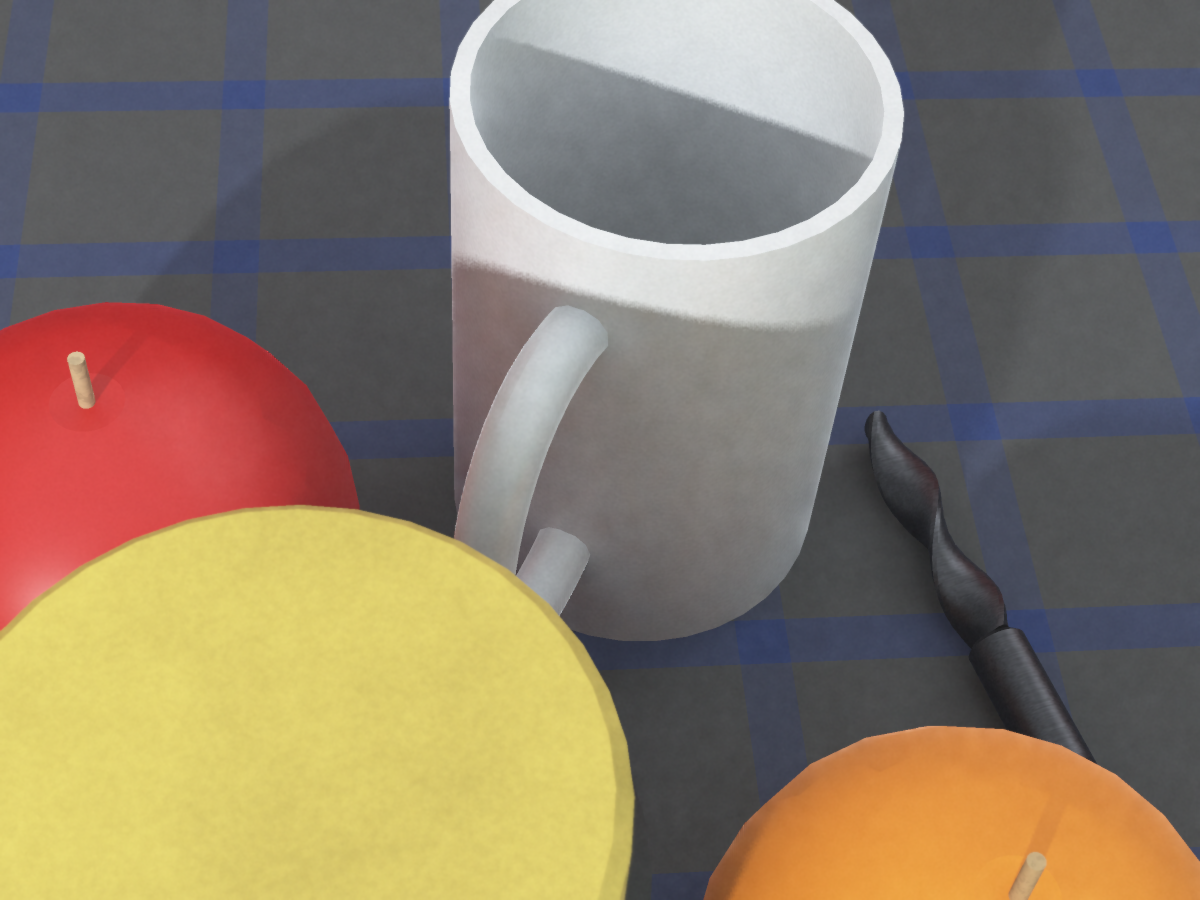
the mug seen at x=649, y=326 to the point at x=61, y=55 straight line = 0.214 m.
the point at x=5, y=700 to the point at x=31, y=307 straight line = 0.209 m.
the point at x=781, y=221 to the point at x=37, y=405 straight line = 0.134 m.
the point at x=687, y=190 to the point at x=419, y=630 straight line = 0.164 m.
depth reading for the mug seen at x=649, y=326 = 0.285 m.
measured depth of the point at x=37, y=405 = 0.290 m.
